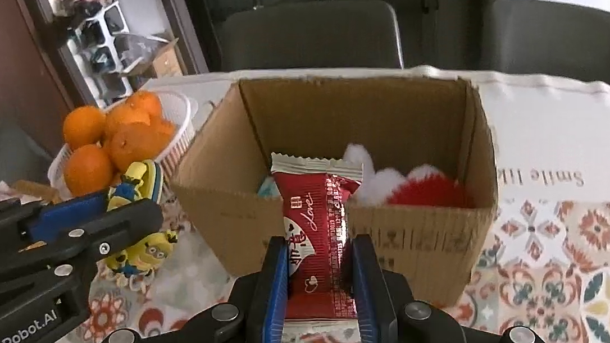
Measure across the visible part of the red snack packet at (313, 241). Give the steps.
Actual size ≈ 5.7 cm
Endpoints: (310, 318), (317, 158)
Size in the image = sqrt((317 - 310)^2 + (318 - 158)^2) = 160 px
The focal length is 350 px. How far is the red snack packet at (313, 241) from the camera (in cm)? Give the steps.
Distance = focal length * actual size / size in the image = 350 * 5.7 / 160 = 12.5 cm
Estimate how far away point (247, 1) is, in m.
1.551
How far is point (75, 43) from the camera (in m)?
1.518
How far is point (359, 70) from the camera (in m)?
0.622
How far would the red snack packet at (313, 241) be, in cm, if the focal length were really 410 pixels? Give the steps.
Distance = focal length * actual size / size in the image = 410 * 5.7 / 160 = 14.6 cm
